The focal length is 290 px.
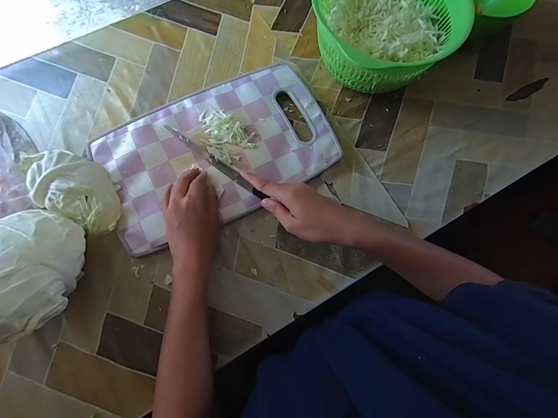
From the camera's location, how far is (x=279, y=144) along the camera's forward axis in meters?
0.453

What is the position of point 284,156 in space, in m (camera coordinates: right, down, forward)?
(0.009, -0.083, 0.448)

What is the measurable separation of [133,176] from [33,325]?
0.713ft

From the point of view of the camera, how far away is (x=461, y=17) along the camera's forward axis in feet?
1.316

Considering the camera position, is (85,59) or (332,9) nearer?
(332,9)

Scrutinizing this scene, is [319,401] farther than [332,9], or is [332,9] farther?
[332,9]

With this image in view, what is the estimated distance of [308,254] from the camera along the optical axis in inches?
16.54

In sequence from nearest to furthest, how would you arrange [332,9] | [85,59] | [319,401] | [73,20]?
[319,401] < [332,9] < [85,59] < [73,20]

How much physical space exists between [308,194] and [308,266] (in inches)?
4.76

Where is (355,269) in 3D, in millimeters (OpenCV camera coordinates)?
(113, 89, 419)

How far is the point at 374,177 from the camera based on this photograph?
458 millimetres

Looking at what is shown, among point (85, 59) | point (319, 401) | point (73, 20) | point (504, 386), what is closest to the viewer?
point (319, 401)

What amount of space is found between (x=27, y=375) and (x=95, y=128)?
357mm

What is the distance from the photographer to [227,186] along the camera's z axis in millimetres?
433

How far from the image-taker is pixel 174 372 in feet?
1.020

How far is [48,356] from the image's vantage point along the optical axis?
37.3 cm

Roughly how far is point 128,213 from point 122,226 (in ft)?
0.065

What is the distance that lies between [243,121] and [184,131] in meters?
0.094

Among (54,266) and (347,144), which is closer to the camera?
(54,266)

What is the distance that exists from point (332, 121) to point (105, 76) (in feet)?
1.285

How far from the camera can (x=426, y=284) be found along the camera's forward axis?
35.0 centimetres

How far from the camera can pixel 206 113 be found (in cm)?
45.7

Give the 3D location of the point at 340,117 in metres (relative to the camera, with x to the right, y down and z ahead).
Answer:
(0.103, -0.154, 0.480)
